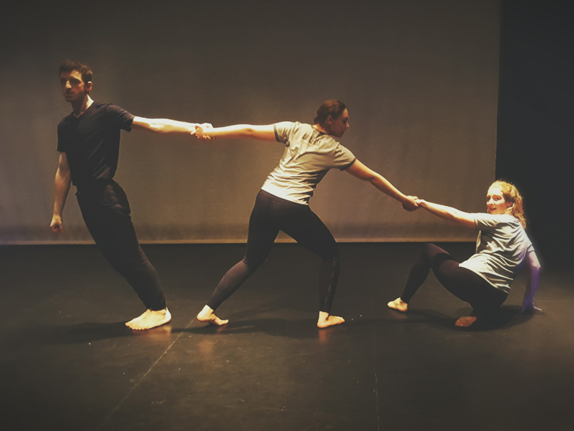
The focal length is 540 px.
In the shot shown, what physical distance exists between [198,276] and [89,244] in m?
2.05

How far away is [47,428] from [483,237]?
2.38 meters

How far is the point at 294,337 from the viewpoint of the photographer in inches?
119

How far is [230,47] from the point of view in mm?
5584

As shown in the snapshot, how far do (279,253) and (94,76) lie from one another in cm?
264

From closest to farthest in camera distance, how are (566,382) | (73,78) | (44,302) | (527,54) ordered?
(566,382) < (73,78) < (44,302) < (527,54)

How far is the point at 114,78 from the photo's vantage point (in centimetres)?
564

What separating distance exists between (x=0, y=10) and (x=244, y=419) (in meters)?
5.32

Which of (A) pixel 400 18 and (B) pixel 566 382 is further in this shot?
(A) pixel 400 18

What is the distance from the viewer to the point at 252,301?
12.3 feet

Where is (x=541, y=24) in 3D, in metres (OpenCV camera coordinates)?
(2.35, -1.76, 4.97)

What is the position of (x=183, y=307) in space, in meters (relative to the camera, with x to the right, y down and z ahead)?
(-0.68, 0.61, 3.61)

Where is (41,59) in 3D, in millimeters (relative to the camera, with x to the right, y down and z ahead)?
(-2535, -1609, 5675)

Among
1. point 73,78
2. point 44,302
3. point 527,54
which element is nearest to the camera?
point 73,78

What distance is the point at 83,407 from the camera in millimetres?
2252

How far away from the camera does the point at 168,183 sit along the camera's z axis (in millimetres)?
5789

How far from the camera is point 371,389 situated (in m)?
2.35

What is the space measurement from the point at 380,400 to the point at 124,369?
1226 mm

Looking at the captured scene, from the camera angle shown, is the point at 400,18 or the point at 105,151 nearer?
the point at 105,151

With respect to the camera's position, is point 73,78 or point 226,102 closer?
point 73,78

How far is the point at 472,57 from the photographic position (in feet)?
18.0

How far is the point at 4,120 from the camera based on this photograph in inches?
229

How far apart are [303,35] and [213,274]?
8.65 ft
